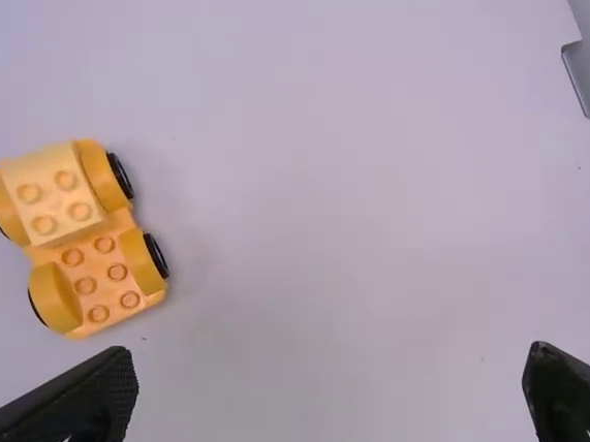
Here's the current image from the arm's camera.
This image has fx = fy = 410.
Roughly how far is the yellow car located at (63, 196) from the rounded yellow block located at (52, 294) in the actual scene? 4.6 cm
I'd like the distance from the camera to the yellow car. I'd estimate 19.0 cm.
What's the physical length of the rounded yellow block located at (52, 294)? That's around 3.4 cm.
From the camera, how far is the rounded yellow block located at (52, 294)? Estimated at 18.8 cm.
